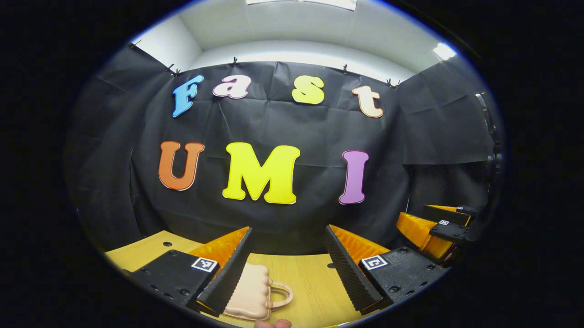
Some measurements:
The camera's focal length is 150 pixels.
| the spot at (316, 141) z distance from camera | 64 centimetres |
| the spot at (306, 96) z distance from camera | 68 centimetres |
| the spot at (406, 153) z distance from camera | 65 centimetres |
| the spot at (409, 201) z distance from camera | 60 centimetres |
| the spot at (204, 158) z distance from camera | 58 centimetres |
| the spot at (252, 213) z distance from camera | 57 centimetres |
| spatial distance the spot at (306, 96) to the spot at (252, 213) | 70 centimetres |
